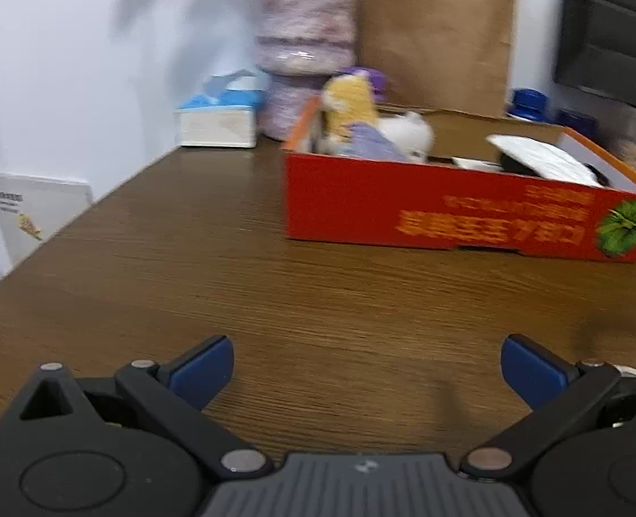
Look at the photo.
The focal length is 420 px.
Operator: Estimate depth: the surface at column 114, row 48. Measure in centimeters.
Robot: Roughly 63.0 cm from the viewpoint.
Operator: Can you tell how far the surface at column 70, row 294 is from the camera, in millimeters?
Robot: Approximately 255 mm.
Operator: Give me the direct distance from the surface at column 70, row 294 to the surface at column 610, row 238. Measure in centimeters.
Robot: Roughly 42.1 cm.
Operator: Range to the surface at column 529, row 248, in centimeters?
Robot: About 30.6 cm.
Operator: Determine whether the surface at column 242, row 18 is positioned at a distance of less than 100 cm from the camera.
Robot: Yes
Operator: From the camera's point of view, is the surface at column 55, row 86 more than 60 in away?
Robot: No
